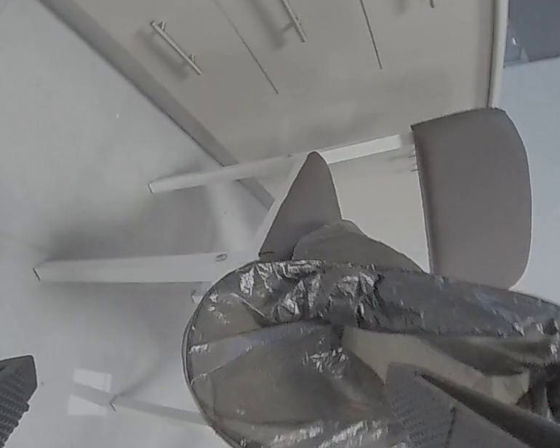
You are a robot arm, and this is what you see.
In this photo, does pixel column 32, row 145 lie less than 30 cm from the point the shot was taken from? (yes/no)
no
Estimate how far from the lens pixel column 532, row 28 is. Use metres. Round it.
about 1.20 m
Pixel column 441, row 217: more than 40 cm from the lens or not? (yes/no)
yes
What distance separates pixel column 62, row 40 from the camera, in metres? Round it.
about 0.62 m
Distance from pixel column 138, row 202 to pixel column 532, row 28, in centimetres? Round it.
about 151 cm
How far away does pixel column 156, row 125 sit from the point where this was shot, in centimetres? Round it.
about 91 cm
